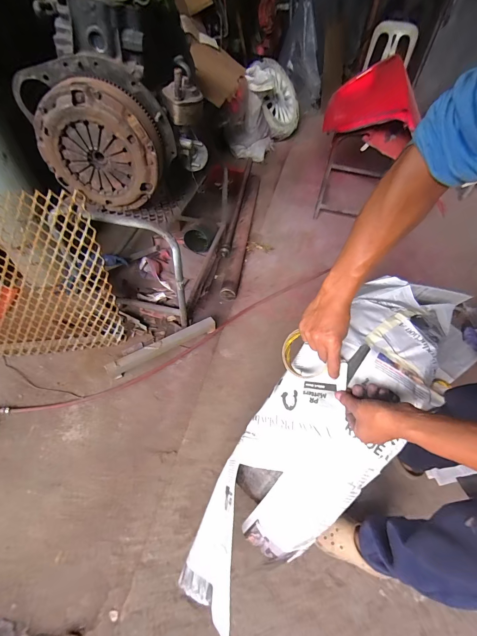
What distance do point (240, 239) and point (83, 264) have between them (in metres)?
0.950

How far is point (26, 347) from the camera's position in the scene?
1173 mm

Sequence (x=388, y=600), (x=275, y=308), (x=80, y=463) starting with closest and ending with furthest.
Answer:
(x=388, y=600), (x=80, y=463), (x=275, y=308)

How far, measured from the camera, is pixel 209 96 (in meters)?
1.488

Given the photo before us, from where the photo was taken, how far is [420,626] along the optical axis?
2.420ft

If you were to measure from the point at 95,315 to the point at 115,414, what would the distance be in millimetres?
376

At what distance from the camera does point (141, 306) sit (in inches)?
50.27

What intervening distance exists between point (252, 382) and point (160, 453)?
0.410 m

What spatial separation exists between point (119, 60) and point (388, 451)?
3.286 ft

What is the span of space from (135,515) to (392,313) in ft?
2.901

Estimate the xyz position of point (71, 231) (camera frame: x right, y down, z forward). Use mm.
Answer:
(-499, -258, 873)

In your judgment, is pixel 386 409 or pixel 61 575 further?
pixel 61 575

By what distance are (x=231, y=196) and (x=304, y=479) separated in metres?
1.992

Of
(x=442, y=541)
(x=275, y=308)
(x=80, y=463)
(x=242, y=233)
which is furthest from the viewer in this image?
(x=242, y=233)

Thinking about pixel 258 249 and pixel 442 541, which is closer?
pixel 442 541

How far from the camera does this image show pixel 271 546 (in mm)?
523

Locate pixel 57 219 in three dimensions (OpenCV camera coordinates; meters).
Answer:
(-0.522, -0.285, 0.842)

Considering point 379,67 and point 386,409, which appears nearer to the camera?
point 386,409

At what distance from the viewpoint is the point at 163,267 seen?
1482 mm

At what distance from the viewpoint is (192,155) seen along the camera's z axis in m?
0.928

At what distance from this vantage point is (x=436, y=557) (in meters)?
0.469

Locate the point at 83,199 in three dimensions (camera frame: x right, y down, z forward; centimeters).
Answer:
(-44.5, -34.2, 84.1)

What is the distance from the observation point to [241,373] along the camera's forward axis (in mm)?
1166
